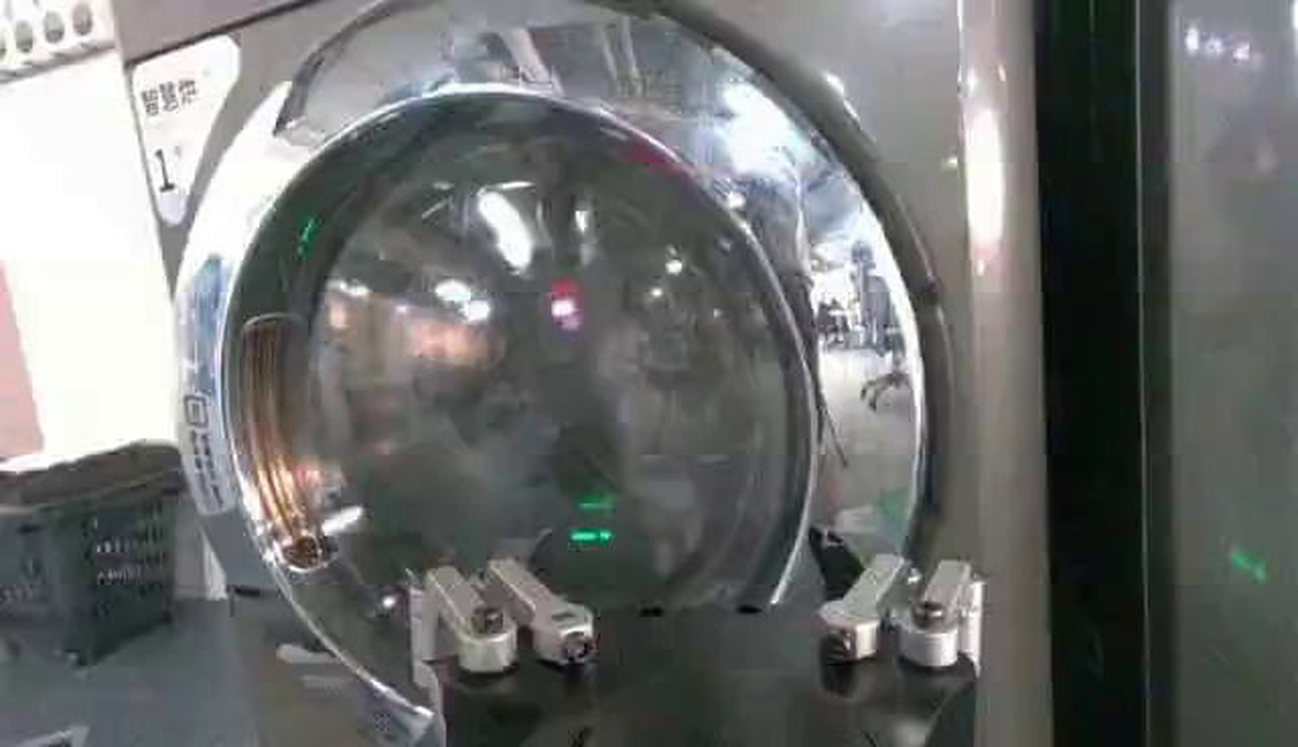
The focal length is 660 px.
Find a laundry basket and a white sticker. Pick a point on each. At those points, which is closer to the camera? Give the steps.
Laundry basket: at (88, 512), depth ≈ 135.7 cm
White sticker: at (183, 84), depth ≈ 49.6 cm
Comparison: 49.6 < 135.7
Closer to the camera: white sticker
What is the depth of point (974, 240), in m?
0.388
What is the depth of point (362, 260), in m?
0.522
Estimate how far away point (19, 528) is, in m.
1.313
